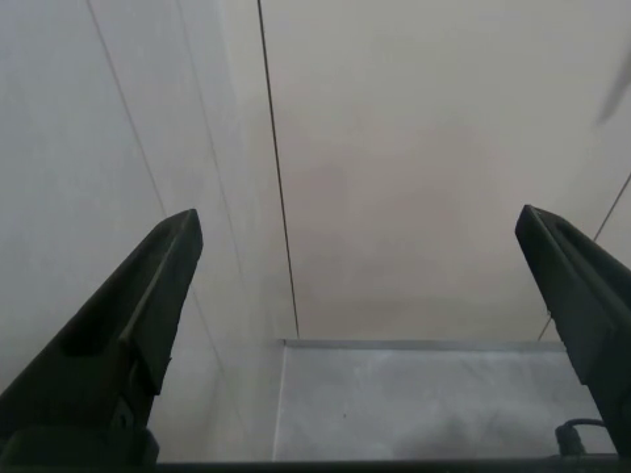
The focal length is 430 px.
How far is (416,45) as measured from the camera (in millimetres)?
384

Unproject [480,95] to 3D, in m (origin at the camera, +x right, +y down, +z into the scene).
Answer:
(0.161, -0.138, 0.414)

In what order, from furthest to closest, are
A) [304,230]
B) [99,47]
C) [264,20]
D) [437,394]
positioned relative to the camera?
[437,394], [304,230], [264,20], [99,47]

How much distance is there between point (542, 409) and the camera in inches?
29.02

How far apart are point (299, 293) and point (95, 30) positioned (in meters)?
0.497

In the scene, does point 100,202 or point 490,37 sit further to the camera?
point 490,37

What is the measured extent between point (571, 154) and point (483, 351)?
1.516 ft

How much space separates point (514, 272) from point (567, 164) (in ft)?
0.593

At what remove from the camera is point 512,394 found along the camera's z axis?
0.752 m

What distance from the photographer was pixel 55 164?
0.160 m

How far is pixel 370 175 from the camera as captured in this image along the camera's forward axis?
19.16 inches

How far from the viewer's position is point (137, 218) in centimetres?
21.9

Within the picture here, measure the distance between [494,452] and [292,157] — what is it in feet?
1.977

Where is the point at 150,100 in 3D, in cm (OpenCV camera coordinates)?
(-8.7, -7.2, 23.2)

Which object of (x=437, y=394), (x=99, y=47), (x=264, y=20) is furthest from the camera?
(x=437, y=394)

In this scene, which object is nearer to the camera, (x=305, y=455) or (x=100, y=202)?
(x=100, y=202)

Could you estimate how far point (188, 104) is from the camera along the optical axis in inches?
11.35

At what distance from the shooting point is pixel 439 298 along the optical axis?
2.094 ft

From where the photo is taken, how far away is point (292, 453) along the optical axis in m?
0.711

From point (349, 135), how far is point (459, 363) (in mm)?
531

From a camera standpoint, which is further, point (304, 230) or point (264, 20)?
point (304, 230)

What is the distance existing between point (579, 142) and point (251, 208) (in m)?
0.361

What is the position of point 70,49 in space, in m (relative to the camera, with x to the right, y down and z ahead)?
(-0.093, -0.071, 0.166)
